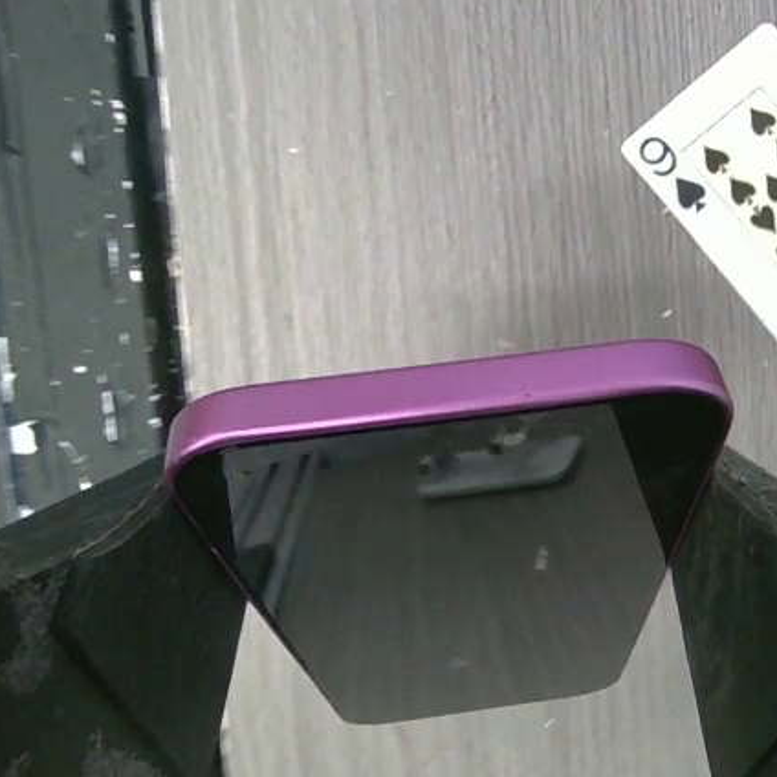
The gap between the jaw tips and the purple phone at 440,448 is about 2.0 in.
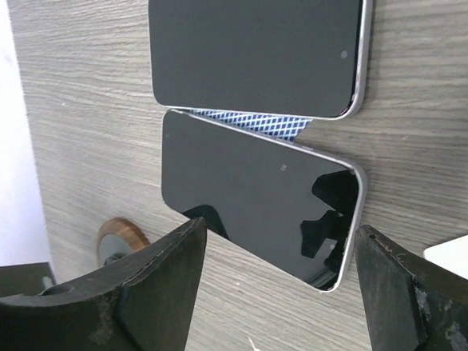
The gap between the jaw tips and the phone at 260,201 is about 1.9 in.
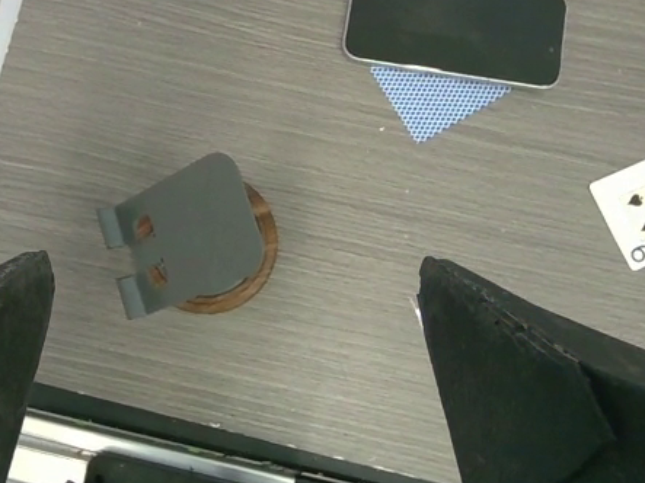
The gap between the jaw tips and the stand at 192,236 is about 7.8 in.
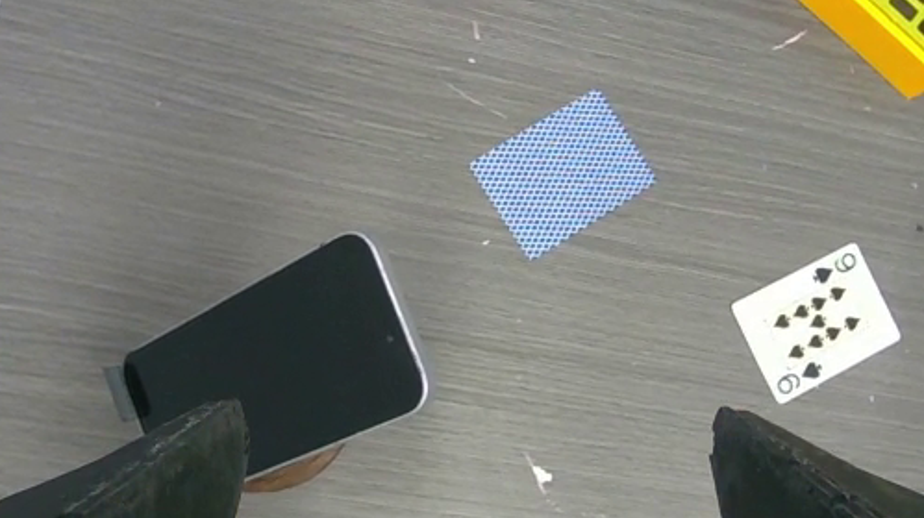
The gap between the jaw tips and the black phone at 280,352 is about 7.0 in.
